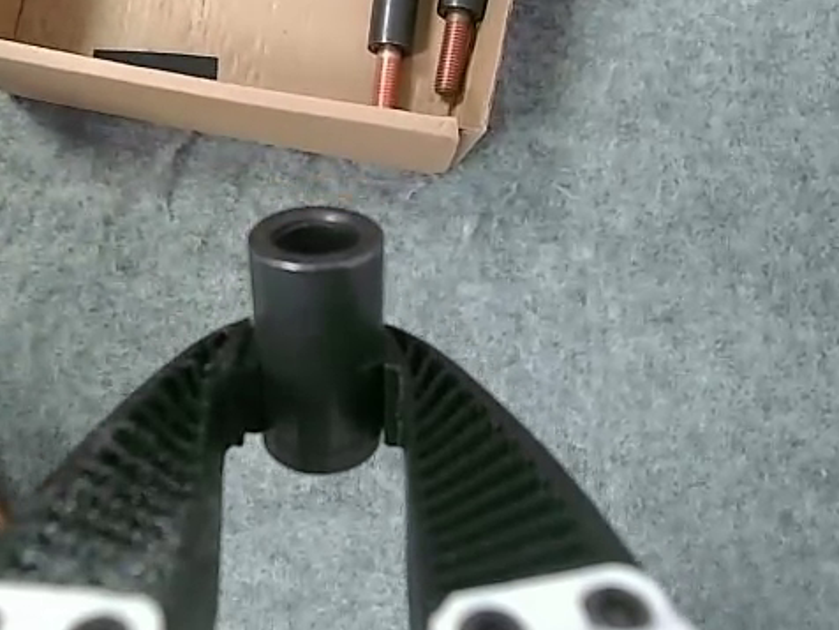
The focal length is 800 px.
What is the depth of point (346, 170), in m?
0.318
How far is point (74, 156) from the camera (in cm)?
32.3
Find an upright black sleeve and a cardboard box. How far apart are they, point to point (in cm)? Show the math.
Upright black sleeve: at (318, 329), depth ≈ 12.1 cm
Cardboard box: at (171, 92), depth ≈ 26.1 cm
Difference across the image ≈ 8.4 cm
Depth difference = 26.1 - 12.1 = 14.0 cm
Straight-line distance = sqrt(difference across the image^2 + depth difference^2) = sqrt(8.4^2 + 14.0^2) = 16.3 cm
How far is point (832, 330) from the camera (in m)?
0.308
